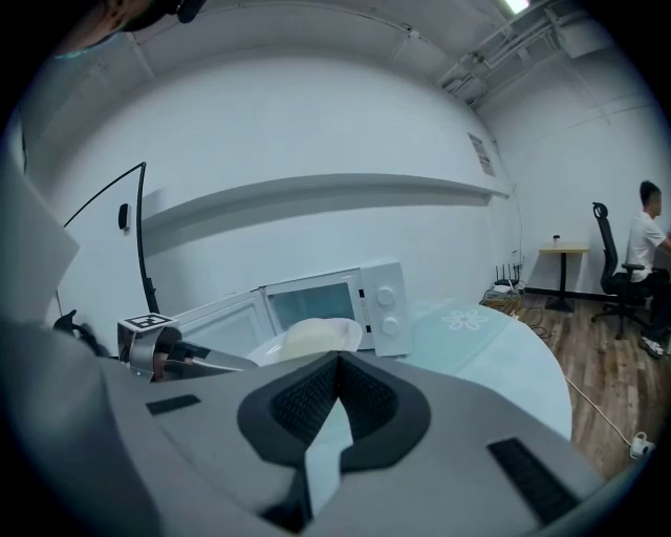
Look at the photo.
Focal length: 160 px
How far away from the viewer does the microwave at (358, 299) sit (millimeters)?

around 422 millimeters

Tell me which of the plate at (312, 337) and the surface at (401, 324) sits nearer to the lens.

the plate at (312, 337)

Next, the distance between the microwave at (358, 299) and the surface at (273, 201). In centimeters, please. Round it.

around 77 centimeters

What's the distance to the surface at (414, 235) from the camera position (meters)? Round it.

around 1.12 meters

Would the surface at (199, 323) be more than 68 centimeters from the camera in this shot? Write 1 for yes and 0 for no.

0

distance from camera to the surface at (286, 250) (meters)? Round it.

around 0.88 meters

